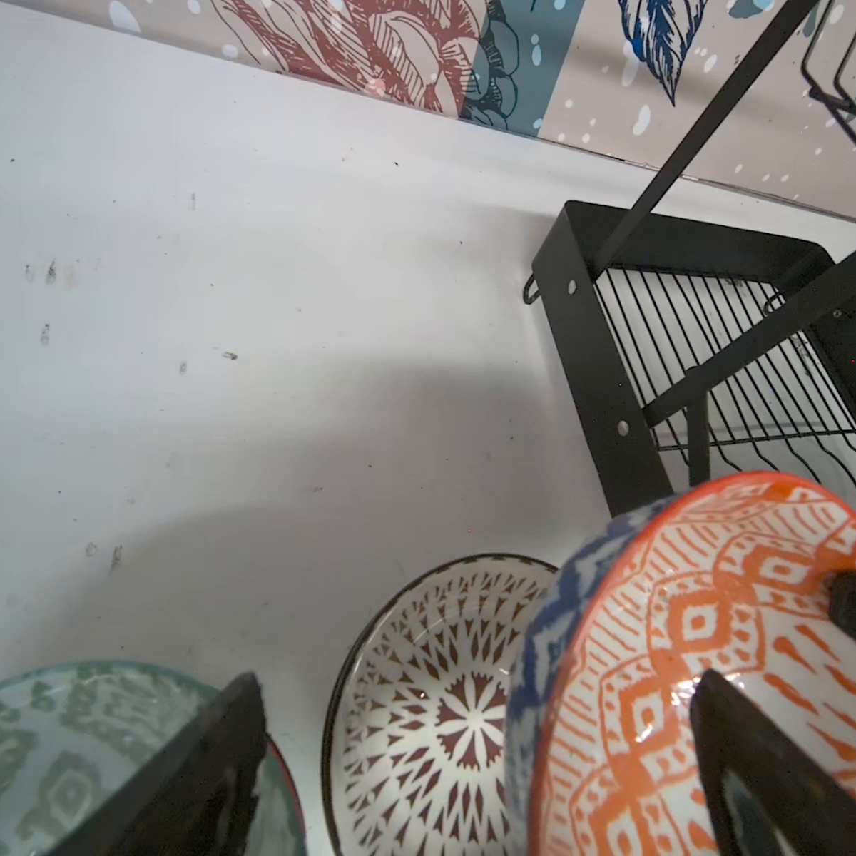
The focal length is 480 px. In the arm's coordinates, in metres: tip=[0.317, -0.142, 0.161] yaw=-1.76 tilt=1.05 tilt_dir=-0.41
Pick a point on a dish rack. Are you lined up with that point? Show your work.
Dish rack: pixel (727, 358)
Spot straight below the gripper: (377, 709)
Error right in the image ≈ 0.125 m
Error up in the image ≈ 0.122 m
Image right, in the arm's axes = (cos(yaw), sin(yaw)) = (cos(-1.76), sin(-1.76)) = (-0.188, -0.982)
Image up, in the arm's axes = (-sin(yaw), cos(yaw)) = (0.982, -0.188)
Move = error right · image right + error up · image up = 0.125 · (-0.188, -0.982) + 0.122 · (0.982, -0.188) = (0.096, -0.146) m
Goal = tip + move = (0.317, -0.142) + (0.096, -0.146) = (0.413, -0.288) m
Distance to move = √(0.096² + (-0.146)²) = 0.175 m
Lined up (within 0.02 m)? 0.175 ≥ 0.02, so no
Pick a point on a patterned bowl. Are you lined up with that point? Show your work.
Patterned bowl: pixel (0, 774)
Spot straight below the gripper: (377, 709)
Error right in the image ≈ -0.102 m
Error up in the image ≈ -0.015 m
Image right, in the arm's axes = (cos(yaw), sin(yaw)) = (cos(-1.76), sin(-1.76)) = (-0.188, -0.982)
Image up, in the arm's axes = (-sin(yaw), cos(yaw)) = (0.982, -0.188)
Move = error right · image right + error up · image up = -0.102 · (-0.188, -0.982) + (-0.015) · (0.982, -0.188) = (0.004, 0.103) m
Goal = tip + move = (0.317, -0.142) + (0.004, 0.103) = (0.321, -0.039) m
Distance to move = √(0.004² + 0.103²) = 0.103 m
Lined up (within 0.02 m)? 0.103 ≥ 0.02, so no
